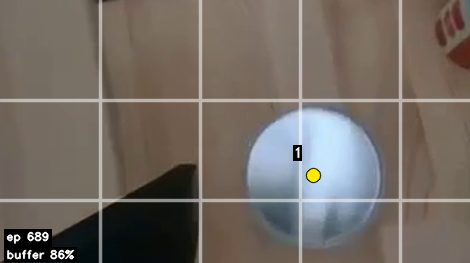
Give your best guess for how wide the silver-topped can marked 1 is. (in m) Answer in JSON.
{"answer_m": 0.064}

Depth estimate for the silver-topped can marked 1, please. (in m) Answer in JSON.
{"answer_m": 0.239}

